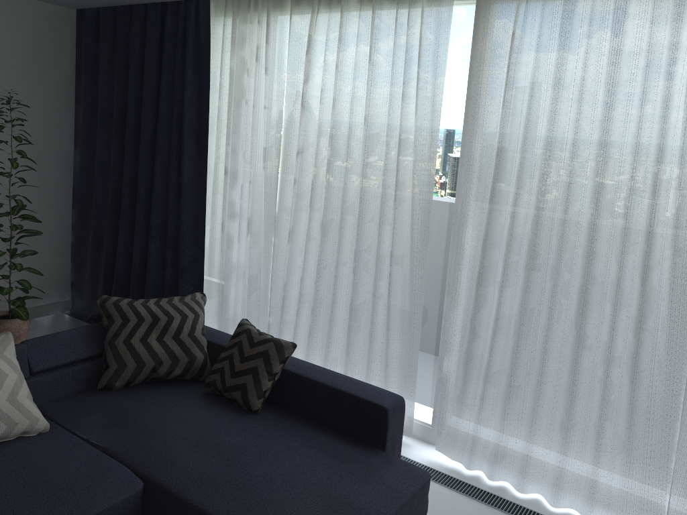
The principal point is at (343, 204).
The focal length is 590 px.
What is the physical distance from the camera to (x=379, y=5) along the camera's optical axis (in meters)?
3.33

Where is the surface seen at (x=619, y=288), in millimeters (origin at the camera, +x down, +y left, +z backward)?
(379, -1244, -2669)

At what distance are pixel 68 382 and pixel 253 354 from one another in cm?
93

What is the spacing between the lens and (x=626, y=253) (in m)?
2.65

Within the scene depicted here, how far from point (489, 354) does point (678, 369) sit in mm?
847

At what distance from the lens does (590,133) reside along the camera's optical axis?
2760 mm

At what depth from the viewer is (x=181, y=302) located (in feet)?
10.9

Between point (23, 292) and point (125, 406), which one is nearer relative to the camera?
point (125, 406)

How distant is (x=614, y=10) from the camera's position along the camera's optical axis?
261 cm

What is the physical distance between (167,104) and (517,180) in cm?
262

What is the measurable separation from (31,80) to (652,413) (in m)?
4.71

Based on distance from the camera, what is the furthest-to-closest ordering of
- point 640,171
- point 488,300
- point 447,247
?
point 447,247 → point 488,300 → point 640,171

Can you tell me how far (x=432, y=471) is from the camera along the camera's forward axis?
3125 mm

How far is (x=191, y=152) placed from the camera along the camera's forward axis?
4.21 metres

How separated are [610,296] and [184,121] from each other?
294 cm

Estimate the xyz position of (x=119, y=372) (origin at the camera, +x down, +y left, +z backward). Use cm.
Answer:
(86, 115, -303)

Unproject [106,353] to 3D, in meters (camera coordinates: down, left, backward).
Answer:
(0.78, 1.23, -3.08)

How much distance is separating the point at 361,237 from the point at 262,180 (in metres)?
0.89

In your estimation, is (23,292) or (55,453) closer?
(55,453)

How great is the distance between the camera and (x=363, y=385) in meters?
2.90

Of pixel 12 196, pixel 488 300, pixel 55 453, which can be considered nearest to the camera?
pixel 55 453

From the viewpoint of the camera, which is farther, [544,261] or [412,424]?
[412,424]

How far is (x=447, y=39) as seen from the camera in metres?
3.16
